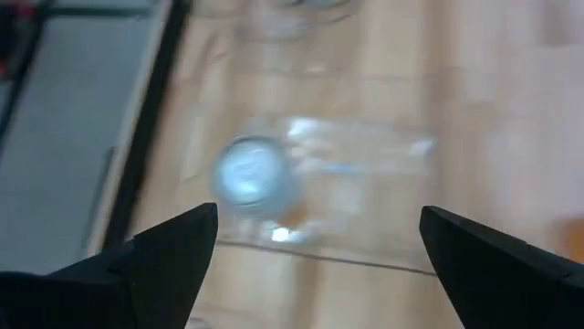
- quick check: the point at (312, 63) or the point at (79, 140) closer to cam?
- The point at (312, 63).
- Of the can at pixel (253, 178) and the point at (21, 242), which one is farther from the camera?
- The point at (21, 242).
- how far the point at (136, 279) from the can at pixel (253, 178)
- ~14.0 centimetres.
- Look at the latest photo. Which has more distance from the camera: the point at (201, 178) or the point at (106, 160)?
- The point at (106, 160).
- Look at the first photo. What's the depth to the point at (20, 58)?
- ~147.0 centimetres.
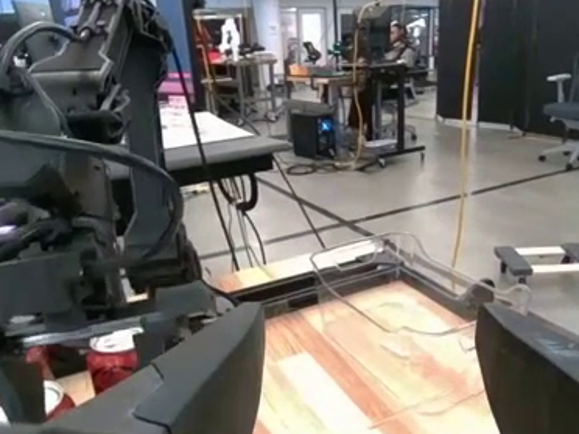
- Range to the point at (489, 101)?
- ~536.3 centimetres.
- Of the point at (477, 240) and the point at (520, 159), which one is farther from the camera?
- The point at (520, 159).
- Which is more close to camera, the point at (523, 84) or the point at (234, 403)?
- The point at (234, 403).
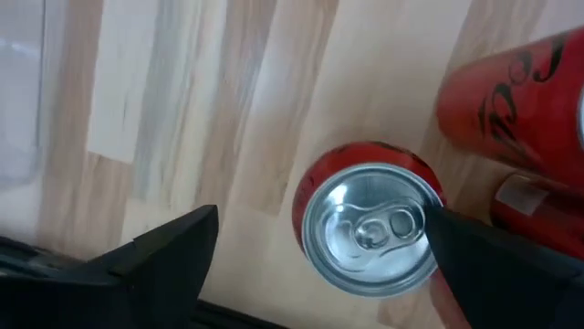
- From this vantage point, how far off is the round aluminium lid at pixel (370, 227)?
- ~12.2 centimetres.
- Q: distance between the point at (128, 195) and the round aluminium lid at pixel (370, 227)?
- ~22.5 centimetres.
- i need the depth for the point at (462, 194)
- ~23.7 centimetres.
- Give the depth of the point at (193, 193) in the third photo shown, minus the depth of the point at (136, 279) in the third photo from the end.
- 19.3 centimetres.
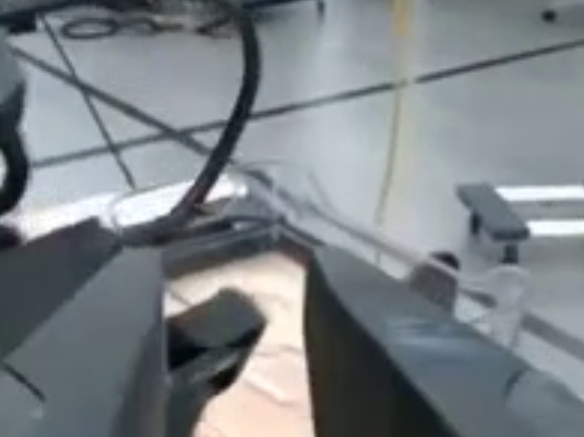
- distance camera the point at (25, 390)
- ~7.0 centimetres.
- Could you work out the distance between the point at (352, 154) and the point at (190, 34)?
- ~168.9 centimetres.
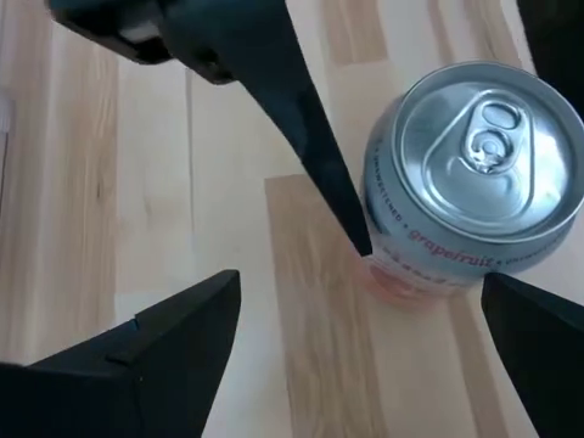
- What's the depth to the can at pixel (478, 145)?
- ~10.3 centimetres.
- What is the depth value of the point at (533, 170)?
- ~10.0 centimetres.
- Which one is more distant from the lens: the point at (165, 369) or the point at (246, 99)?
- The point at (246, 99).
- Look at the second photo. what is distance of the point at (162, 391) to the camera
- ~6.7 centimetres.
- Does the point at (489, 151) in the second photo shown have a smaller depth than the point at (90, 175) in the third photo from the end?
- No.
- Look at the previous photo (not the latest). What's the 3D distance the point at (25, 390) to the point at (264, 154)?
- ~326.9 centimetres.
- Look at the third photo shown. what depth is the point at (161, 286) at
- ~7.1 centimetres.
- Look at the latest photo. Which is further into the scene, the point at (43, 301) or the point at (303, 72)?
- The point at (43, 301).
